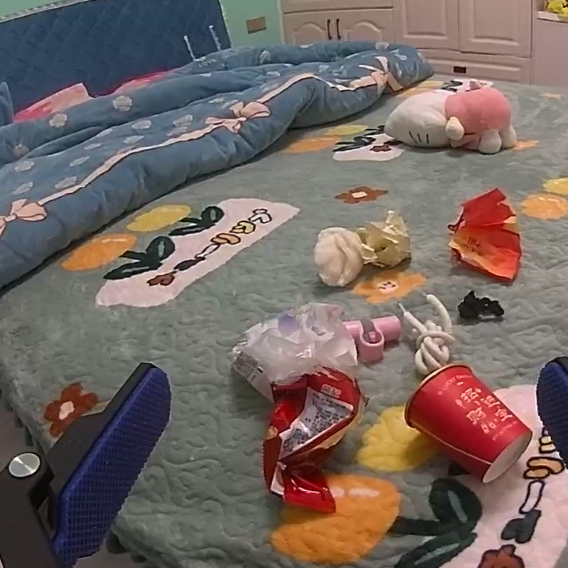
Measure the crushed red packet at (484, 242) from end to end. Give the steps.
Actual size ≈ 9.8 cm
Endpoints: (474, 197), (493, 278)
Size in pixels = √((493 - 474)² + (278 - 197)²) = 83 px
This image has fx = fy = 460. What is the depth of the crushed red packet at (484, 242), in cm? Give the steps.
Distance from the camera = focal length · actual size / size in pixels = 460 · 9.8 / 83 = 54.3 cm
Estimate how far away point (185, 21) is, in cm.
204.3
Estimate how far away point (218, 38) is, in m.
2.239
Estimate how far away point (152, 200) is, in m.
0.812
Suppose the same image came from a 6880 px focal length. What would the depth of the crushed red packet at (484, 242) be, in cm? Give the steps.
Distance from the camera = focal length · actual size / size in pixels = 6880 · 9.8 / 83 = 812.3 cm
